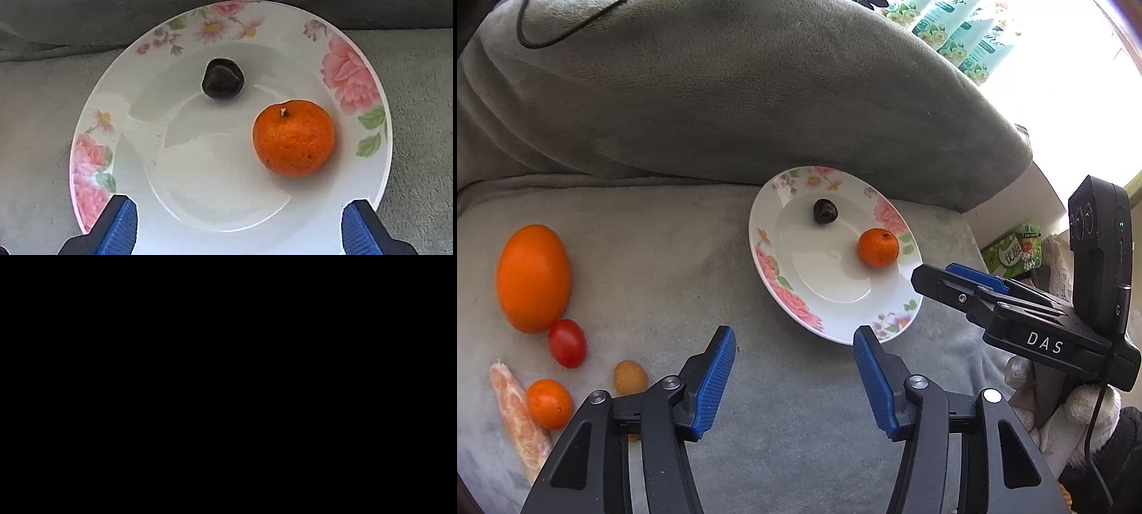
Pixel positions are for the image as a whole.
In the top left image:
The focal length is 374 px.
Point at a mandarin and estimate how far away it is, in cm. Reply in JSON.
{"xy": [293, 138], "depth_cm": 17.1}
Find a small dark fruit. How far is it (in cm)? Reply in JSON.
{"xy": [222, 78], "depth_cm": 21.6}
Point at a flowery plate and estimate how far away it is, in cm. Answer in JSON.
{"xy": [108, 162], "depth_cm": 21.2}
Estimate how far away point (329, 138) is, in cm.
17.5
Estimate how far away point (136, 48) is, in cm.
23.5
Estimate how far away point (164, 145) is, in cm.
22.6
